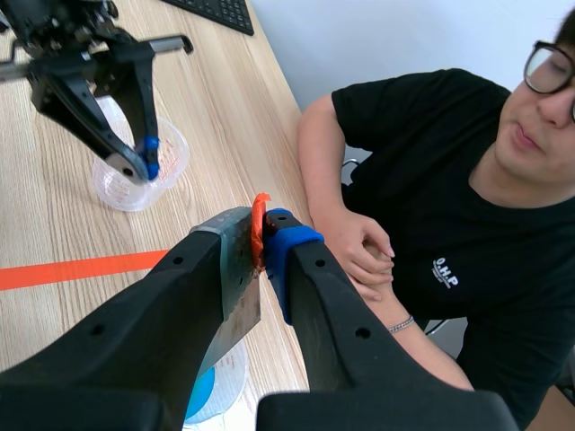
Q1. Could you estimate how far the point at (134, 127) is from the camera?
A1. Around 255 millimetres.

Q2. What's the distance from my viewpoint to the cup at (135, 197)?
A2. That's 375 millimetres.

Q3. How far is the plate at (232, 382) from where the picture was taken?
A3. Approximately 316 millimetres.

Q4. please estimate depth for the point at (65, 286)
A4. It's about 334 millimetres away.

Q5. Which object, the point at (89, 34) or the point at (256, 248), has more distance to the camera?
A5. Probably the point at (89, 34).

Q6. Report the depth value at the point at (533, 391).
A6. 504 millimetres or so.

